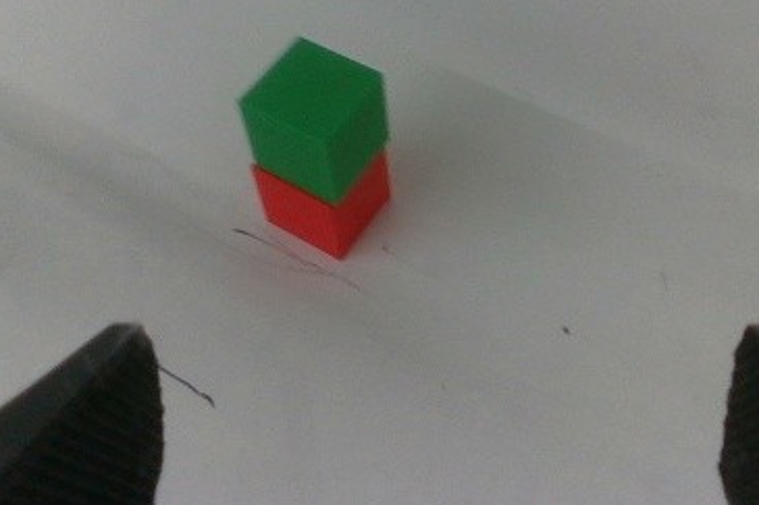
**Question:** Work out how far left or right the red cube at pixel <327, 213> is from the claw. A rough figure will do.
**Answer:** left: 4 cm

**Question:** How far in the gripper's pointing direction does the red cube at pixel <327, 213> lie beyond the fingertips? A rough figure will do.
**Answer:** 31 cm

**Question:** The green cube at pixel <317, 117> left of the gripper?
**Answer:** yes

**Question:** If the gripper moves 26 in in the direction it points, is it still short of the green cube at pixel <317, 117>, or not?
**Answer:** no

